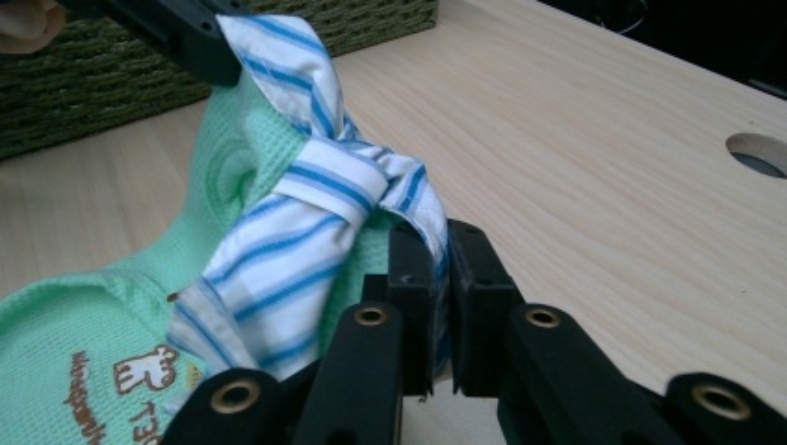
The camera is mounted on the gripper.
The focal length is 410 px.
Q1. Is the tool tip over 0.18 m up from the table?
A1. no

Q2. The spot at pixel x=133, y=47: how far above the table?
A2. It's 0.049 m up.

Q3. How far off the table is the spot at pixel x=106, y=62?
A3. It's 0.044 m up.

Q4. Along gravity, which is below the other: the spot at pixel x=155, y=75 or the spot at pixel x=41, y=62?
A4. The spot at pixel x=155, y=75 is lower.

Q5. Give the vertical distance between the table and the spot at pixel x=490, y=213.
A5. It's 0.000 m up.

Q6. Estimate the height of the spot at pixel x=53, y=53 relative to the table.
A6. It's 0.057 m up.

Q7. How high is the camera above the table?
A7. The camera is at 0.175 m.

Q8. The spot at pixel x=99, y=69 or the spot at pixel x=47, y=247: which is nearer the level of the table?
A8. It's the spot at pixel x=47, y=247.

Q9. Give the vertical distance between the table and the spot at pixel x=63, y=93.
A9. It's 0.033 m up.

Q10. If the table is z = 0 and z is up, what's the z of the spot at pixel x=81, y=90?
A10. Its height is 0.032 m.

